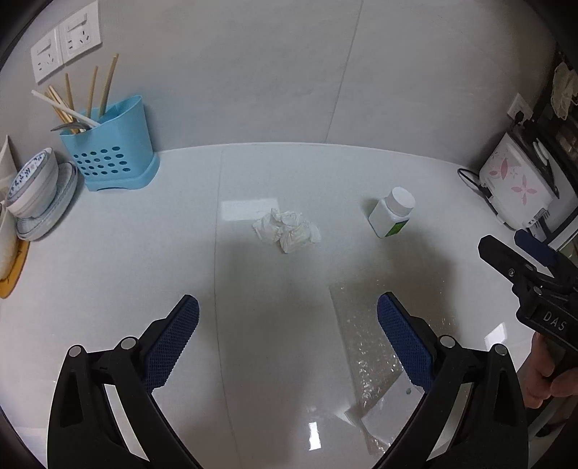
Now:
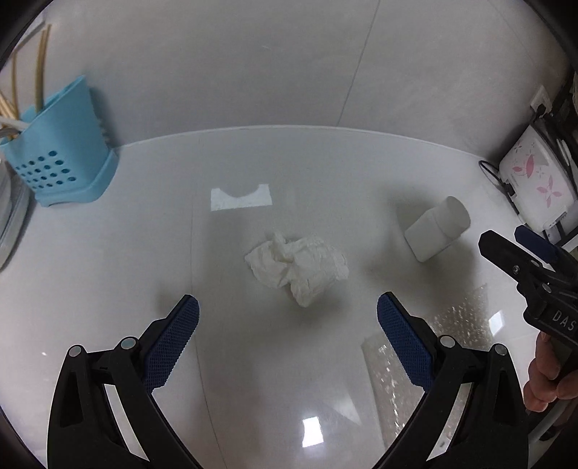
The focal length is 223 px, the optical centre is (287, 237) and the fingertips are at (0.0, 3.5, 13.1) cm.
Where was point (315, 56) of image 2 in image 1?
[305, 90]
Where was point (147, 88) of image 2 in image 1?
[186, 110]
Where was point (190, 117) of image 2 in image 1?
[216, 134]
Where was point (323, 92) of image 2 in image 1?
[313, 116]
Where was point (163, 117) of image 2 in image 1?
[196, 132]
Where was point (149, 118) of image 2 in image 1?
[185, 133]
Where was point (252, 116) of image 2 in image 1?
[260, 134]
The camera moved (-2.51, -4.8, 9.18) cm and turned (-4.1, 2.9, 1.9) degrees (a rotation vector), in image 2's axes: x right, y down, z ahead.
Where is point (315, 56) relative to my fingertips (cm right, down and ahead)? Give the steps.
Same point in image 1: (305, 90)
Lens distortion: too large to triangulate
Depth: about 18.9 cm
Right of the camera: about 3.3 cm
Down from the camera: about -20.6 cm
Offset = (right, down, depth) - fingertips = (3.3, -20.6, 18.9) - (0.0, 3.5, 13.1) = (3.3, -24.1, 5.8) cm
Between the fingers? no
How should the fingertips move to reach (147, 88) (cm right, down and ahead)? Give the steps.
Same point in image 1: (186, 110)
Lens distortion: too large to triangulate
Depth: about 17.3 cm
Right of the camera: about -16.0 cm
Down from the camera: about -17.1 cm
Offset = (right, down, depth) - fingertips = (-16.0, -17.1, 17.3) - (0.0, 3.5, 13.1) = (-16.0, -20.6, 4.2) cm
Between the fingers? no
